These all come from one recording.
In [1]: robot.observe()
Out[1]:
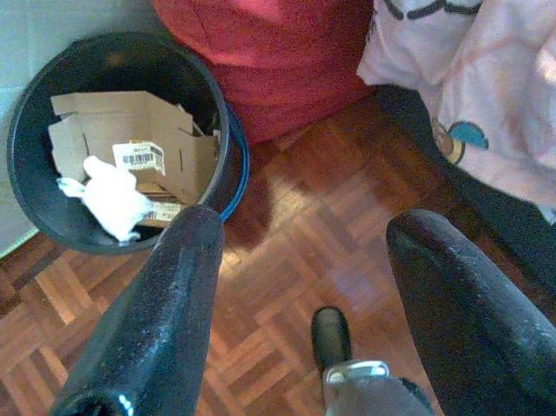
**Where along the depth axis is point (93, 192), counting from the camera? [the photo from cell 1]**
53.6 centimetres.

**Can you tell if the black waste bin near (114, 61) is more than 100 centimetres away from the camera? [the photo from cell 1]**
No.

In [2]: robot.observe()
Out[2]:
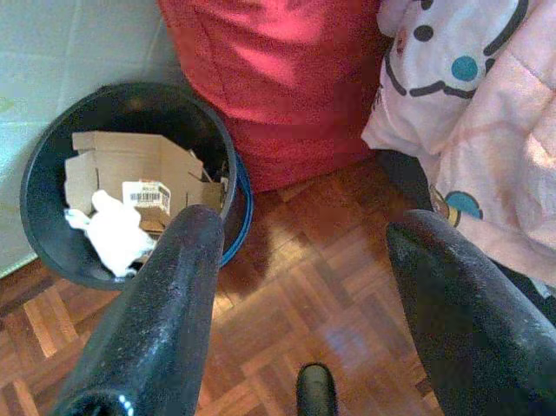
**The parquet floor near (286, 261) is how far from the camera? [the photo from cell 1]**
68.7 centimetres.

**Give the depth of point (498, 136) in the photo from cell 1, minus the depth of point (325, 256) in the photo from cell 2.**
-32.1 centimetres.

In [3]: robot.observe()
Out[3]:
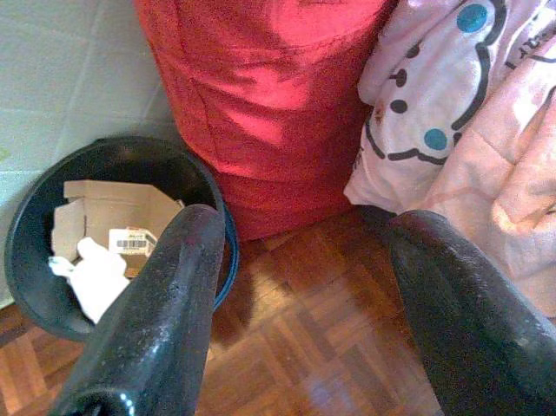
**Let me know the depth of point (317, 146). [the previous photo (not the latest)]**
62.6 centimetres.

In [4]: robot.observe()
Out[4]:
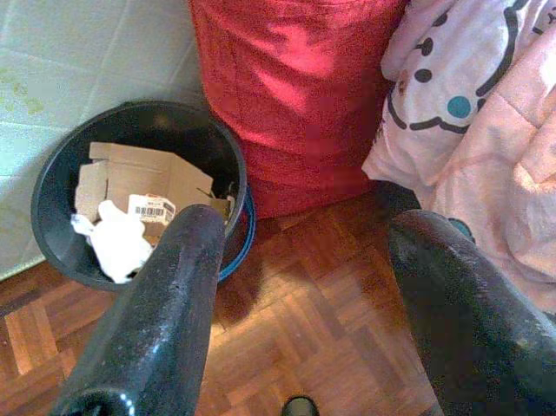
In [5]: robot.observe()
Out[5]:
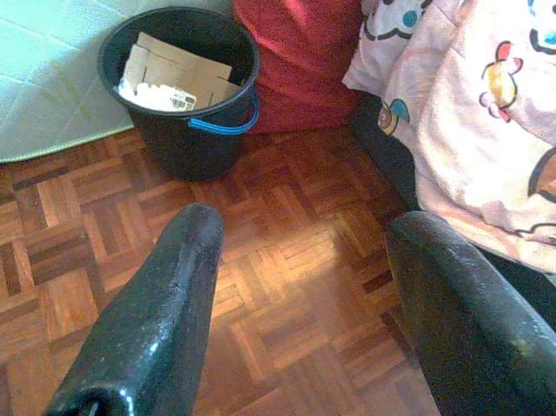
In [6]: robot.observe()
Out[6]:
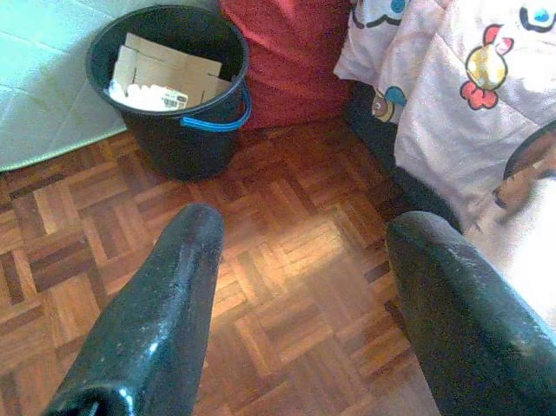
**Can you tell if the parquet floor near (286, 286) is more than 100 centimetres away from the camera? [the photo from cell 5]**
No.

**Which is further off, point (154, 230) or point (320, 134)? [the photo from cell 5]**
Point (320, 134).

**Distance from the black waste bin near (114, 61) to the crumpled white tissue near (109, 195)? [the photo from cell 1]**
19.7 centimetres.

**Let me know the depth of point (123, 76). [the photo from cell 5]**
71.4 centimetres.

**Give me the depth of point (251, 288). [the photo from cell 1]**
68.6 centimetres.

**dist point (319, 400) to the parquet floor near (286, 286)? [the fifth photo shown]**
23.1 centimetres.

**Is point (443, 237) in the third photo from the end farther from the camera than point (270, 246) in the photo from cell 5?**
No.

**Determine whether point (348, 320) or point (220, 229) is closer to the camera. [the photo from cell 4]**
Point (220, 229).

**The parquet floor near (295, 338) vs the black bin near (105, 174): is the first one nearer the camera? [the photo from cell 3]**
No.

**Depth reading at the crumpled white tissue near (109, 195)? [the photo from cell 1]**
53.6 centimetres.

